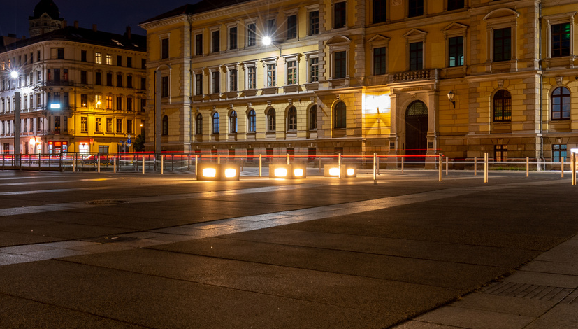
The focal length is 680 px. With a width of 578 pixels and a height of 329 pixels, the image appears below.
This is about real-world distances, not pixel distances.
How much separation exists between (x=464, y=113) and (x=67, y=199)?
39.0 m

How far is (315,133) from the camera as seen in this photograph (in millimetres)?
60107

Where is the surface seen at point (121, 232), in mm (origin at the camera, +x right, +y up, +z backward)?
(-2664, -1072, -10538)

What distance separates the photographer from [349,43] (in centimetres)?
5833

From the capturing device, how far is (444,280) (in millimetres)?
6889

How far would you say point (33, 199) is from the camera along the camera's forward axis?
17.7 metres

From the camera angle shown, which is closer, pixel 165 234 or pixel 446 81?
pixel 165 234

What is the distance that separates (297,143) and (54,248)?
52.8 meters

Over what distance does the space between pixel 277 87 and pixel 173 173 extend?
2646 cm

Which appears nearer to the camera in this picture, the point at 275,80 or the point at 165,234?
the point at 165,234

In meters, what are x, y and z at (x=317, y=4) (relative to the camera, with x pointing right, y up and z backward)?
(2.36, 13.98, -61.72)

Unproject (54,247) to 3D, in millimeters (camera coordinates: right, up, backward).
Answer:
(-3127, -1101, -8748)

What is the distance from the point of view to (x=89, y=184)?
85.1ft

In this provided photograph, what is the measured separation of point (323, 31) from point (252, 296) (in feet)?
183

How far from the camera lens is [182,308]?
5423mm

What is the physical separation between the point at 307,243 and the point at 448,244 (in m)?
1.93

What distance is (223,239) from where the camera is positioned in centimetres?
980

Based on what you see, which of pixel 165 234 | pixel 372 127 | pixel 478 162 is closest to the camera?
pixel 165 234

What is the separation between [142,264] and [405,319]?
11.2 ft

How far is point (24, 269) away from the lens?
7.09 m

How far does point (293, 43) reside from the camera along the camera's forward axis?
62687 mm

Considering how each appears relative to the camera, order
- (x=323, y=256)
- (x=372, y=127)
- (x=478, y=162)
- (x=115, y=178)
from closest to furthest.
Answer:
(x=323, y=256) < (x=115, y=178) < (x=478, y=162) < (x=372, y=127)

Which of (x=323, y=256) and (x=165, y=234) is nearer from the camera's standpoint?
(x=323, y=256)
